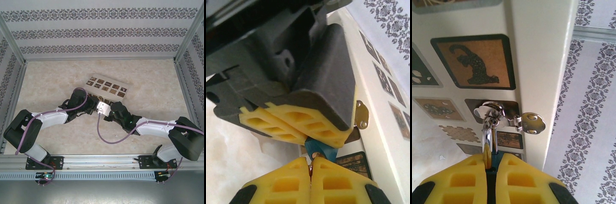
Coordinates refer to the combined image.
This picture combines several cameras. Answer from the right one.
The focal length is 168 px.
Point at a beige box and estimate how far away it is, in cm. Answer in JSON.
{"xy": [535, 51], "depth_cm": 4.4}
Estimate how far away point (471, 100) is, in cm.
7.7
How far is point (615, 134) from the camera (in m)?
0.58
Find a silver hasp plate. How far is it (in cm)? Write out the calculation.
Position in the image: (532, 123)
Edge pixels: (475, 108), (545, 127)
Apparent span = √((545 − 475)² + (127 − 108)²) = 73 px
Actual span ≈ 3.3 cm
Depth = focal length × actual span ÷ apparent span = 168 × 3.3 ÷ 73 = 7.6 cm
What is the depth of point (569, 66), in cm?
68.1
